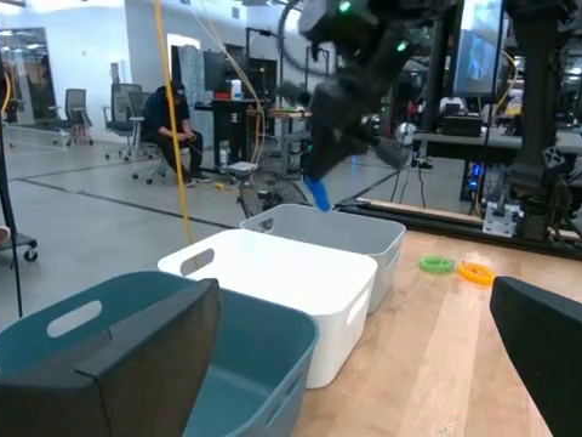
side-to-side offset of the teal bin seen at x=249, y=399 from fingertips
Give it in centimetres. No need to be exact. 7 to the left
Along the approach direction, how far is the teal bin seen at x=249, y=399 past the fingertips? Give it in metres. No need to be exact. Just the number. 0.16
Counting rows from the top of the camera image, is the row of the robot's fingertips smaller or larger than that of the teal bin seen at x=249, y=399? smaller
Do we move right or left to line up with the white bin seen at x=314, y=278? left
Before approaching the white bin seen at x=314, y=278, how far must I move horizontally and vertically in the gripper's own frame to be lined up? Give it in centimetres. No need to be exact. 1 to the left / 16 down
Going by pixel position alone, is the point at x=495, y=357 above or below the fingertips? below
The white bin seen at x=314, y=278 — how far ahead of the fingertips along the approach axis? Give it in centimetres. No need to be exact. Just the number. 31
